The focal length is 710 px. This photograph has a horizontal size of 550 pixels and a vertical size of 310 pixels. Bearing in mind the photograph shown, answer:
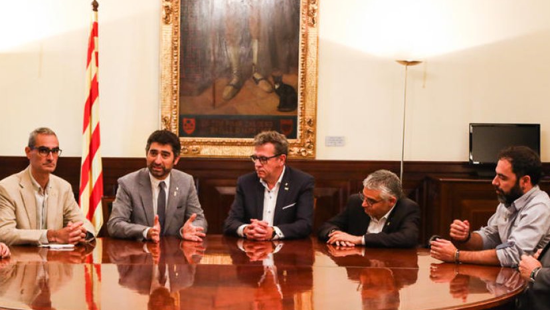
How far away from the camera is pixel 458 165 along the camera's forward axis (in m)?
6.30

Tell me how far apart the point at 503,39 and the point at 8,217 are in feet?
14.7

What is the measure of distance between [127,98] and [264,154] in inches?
89.2

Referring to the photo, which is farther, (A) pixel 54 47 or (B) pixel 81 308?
(A) pixel 54 47

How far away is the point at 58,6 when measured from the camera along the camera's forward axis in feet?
19.9

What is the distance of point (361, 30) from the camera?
625 cm

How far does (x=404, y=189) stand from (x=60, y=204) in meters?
3.27

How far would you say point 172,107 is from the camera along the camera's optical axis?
241 inches

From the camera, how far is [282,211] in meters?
4.36

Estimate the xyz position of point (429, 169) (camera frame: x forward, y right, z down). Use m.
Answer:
(6.28, 1.34, 0.13)

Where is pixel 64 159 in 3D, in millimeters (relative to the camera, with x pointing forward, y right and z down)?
(6113, -1820, 37)

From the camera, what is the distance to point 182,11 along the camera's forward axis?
611 centimetres

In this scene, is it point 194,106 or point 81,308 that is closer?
point 81,308

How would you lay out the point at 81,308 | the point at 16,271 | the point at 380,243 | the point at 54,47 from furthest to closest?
1. the point at 54,47
2. the point at 380,243
3. the point at 16,271
4. the point at 81,308

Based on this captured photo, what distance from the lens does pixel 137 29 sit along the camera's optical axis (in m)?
6.14

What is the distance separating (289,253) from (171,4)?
10.5ft

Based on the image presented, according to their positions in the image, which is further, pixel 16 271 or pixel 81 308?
pixel 16 271

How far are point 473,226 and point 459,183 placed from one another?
0.37m

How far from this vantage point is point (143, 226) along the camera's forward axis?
3.91 m

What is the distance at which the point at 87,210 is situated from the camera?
18.7 ft

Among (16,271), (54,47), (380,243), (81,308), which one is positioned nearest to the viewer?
(81,308)

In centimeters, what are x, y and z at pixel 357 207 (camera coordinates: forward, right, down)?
(415, 48, 31)

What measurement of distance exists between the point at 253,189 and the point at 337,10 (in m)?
2.41
